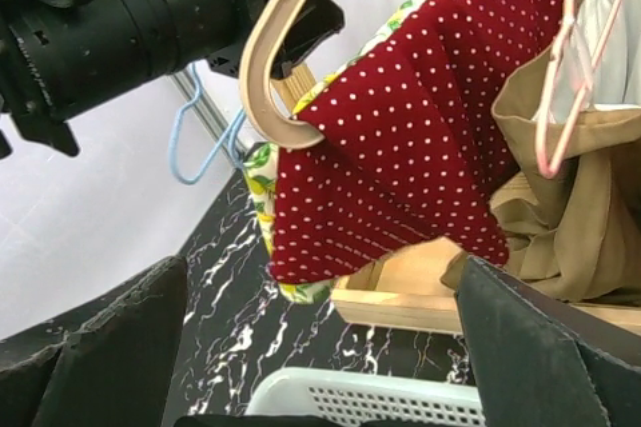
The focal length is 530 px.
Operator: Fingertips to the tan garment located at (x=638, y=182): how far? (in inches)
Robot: around 12.3 in
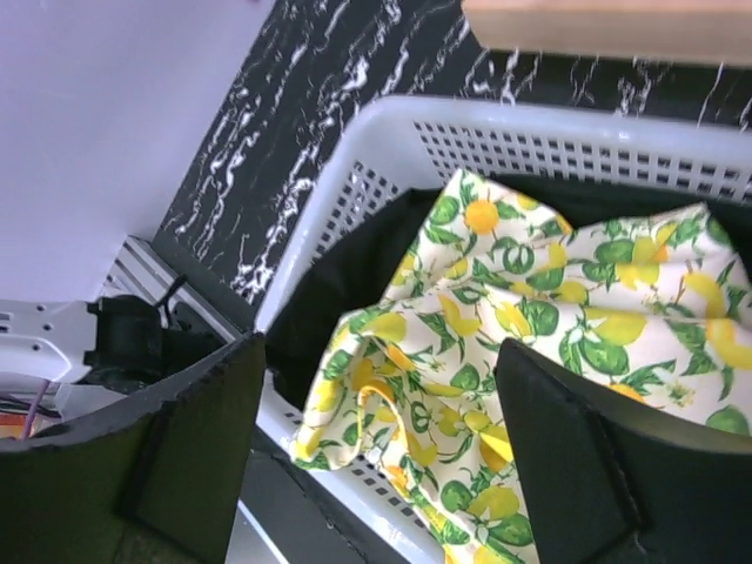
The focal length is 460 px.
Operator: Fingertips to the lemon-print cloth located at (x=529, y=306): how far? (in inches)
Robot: around 4.7 in
